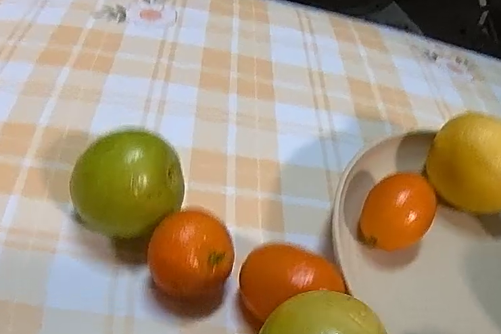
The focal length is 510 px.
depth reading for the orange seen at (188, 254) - 18.4 centimetres.
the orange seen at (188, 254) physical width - 3.4 centimetres.
